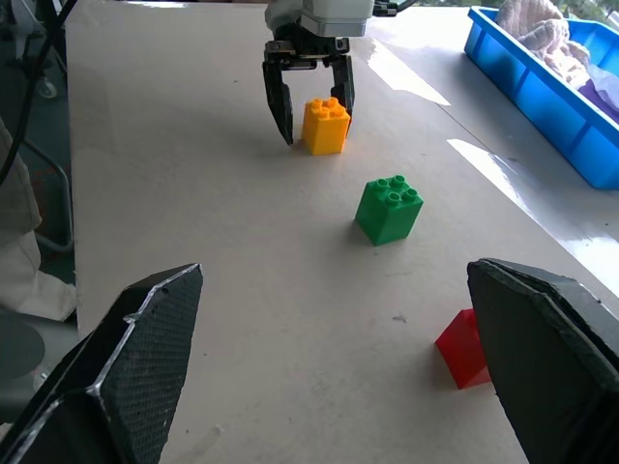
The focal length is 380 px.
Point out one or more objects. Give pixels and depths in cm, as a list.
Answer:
- red cube (465,349): 20.3 cm

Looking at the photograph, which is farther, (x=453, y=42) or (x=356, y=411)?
(x=453, y=42)

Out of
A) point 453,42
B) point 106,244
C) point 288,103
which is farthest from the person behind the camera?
point 453,42

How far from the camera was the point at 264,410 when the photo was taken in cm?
18.7

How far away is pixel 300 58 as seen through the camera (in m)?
0.334

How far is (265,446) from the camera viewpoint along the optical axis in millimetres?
175

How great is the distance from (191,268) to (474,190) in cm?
30.6

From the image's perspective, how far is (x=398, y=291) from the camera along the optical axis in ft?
0.819

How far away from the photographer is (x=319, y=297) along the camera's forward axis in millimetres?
238

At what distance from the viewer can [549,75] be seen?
1.317ft

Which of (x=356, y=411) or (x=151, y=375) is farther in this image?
(x=356, y=411)

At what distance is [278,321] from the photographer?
0.728ft

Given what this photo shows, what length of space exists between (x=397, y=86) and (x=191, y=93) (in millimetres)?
244

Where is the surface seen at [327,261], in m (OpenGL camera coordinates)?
(0.014, -0.020, -0.259)

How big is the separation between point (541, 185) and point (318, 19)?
25.7 cm

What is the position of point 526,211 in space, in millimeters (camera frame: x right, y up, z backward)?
(192, 18, -332)

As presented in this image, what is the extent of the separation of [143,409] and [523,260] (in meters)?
0.295

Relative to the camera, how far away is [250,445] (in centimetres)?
17.5
